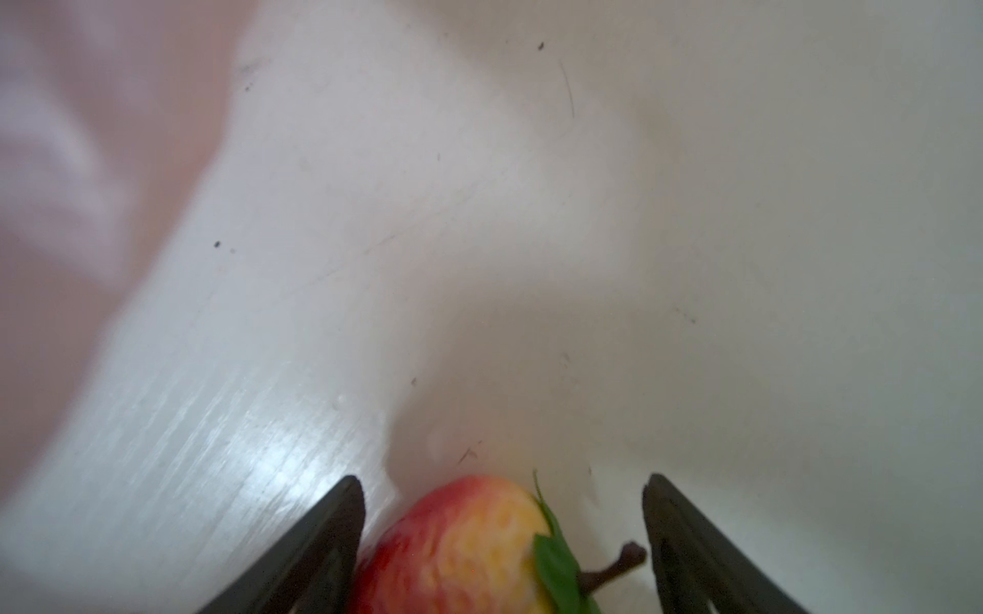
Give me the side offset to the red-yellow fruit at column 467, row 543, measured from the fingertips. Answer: 0.7 cm to the left
